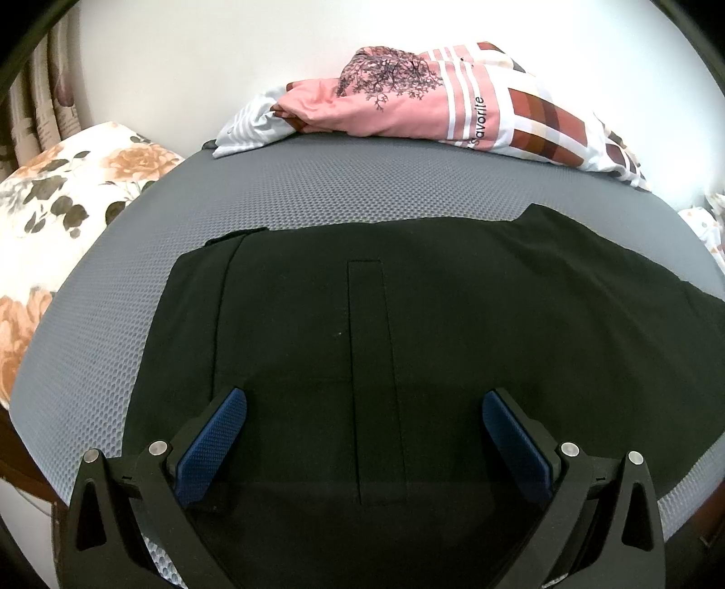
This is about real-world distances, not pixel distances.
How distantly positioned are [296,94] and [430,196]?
31.3 cm

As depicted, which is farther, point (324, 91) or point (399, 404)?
point (324, 91)

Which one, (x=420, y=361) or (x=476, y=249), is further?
(x=476, y=249)

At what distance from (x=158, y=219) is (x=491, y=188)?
386mm

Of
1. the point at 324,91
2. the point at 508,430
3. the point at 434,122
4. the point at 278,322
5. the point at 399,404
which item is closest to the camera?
the point at 508,430

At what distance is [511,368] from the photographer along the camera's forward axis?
0.386ft

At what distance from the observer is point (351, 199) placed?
243 millimetres

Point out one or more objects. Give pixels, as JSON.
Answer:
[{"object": "grey mesh mat", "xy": [354, 190]}, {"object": "floral pillow", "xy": [59, 213]}]

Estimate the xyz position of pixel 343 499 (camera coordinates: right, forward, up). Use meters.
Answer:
(-0.007, 0.085, -0.071)

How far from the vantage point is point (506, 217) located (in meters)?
0.222

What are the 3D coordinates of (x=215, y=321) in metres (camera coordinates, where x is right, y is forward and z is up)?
(-0.076, 0.130, -0.008)

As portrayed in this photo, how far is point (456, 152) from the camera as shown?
1.114 feet

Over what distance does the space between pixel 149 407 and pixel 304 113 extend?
42.3 cm

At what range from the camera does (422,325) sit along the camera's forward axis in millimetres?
131

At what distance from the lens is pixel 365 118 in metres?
0.335

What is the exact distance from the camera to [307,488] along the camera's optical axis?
0.087 m

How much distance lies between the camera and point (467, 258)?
0.529 feet
